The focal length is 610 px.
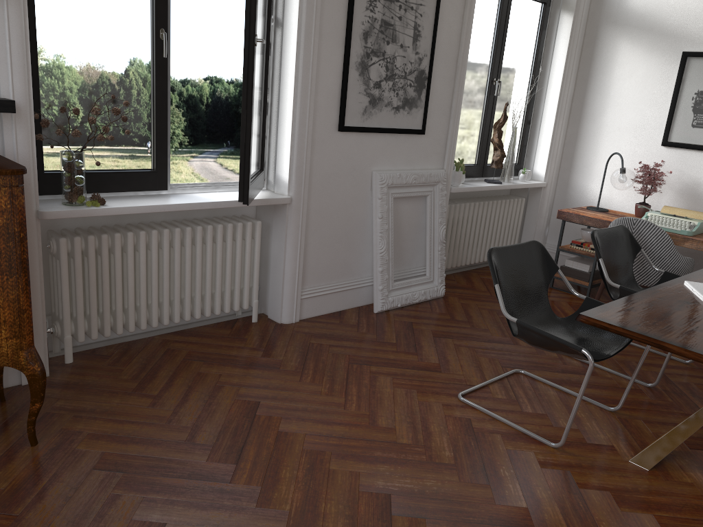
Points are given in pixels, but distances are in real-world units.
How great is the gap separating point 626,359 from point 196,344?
291 cm

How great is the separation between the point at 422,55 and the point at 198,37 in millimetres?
3360

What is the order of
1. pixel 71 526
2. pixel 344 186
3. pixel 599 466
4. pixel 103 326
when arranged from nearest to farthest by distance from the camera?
1. pixel 71 526
2. pixel 599 466
3. pixel 103 326
4. pixel 344 186

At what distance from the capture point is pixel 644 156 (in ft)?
18.7

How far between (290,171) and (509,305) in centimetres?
166

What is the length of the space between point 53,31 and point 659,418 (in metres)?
3.83

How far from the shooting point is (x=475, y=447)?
2956mm

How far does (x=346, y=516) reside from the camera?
239 centimetres

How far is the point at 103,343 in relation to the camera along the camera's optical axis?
12.3 feet

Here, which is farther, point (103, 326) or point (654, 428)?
point (103, 326)

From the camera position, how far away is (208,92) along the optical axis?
704 centimetres

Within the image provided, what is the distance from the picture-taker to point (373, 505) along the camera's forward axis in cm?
247

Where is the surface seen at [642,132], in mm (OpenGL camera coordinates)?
(2721, 1352, -5684)

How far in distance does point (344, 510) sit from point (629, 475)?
1.39 meters

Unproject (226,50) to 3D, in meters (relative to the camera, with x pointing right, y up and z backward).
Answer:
(-1.44, 2.63, -7.06)

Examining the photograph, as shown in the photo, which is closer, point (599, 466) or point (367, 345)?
point (599, 466)

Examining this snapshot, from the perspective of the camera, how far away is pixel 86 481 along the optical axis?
2.46 meters

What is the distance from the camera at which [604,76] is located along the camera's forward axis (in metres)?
5.87

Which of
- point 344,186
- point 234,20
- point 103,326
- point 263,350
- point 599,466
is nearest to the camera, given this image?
point 599,466

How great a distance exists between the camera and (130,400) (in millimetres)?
3092

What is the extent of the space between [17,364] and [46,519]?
64 cm

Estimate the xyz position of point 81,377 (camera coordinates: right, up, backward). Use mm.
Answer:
(-1452, -543, -3272)
